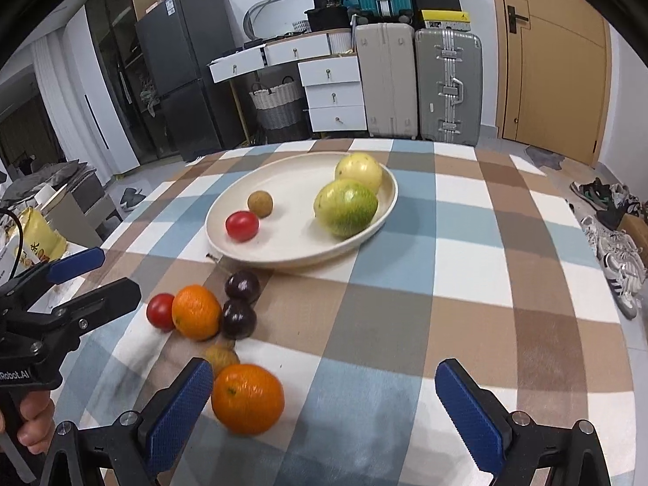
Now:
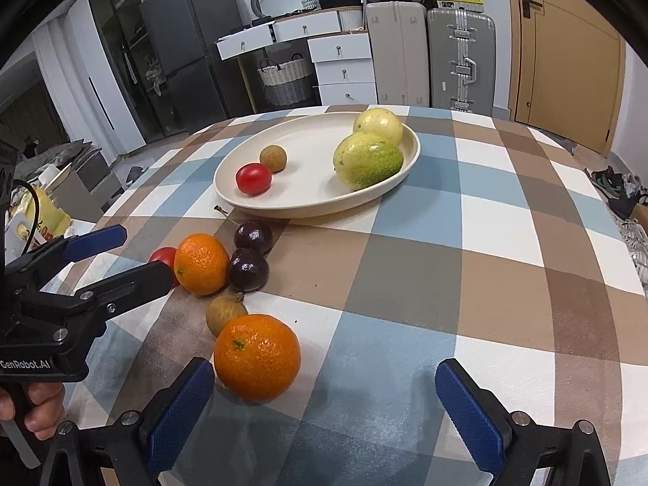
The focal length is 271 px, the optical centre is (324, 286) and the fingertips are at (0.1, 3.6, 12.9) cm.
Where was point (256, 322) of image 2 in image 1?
[246, 371]
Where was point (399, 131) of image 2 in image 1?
[378, 175]
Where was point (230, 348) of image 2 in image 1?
[225, 394]
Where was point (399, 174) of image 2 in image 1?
[377, 222]
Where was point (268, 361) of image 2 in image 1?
[256, 404]
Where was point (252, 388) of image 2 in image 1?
[243, 426]
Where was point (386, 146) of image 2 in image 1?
[364, 194]
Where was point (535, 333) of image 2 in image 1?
[499, 373]
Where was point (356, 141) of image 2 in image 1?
[336, 190]
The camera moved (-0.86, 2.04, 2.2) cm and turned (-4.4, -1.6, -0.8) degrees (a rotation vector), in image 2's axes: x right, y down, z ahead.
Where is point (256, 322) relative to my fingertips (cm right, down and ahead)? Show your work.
In image 1: (246, 371)
Lens distortion: too large to triangulate
Depth: about 13.3 cm
Right of the camera: about -3.5 cm
Down from the camera: about 1.8 cm
Offset = (right, down, depth) - fingertips = (-3.5, 1.8, 13.3) - (0.1, 3.6, 12.9) = (-3.6, -1.8, 0.4) cm
Would the fingertips close on that exact spot? maybe
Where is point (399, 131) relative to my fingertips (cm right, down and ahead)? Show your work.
In image 1: (378, 175)
Lens distortion: too large to triangulate
Depth: about 23.5 cm
Right of the camera: about 7.6 cm
Down from the camera: about -15.8 cm
Offset = (right, down, depth) - fingertips = (7.6, -15.8, 23.5) - (0.1, 3.6, 12.9) = (7.5, -19.4, 10.6) cm
Would the fingertips close on that exact spot? no
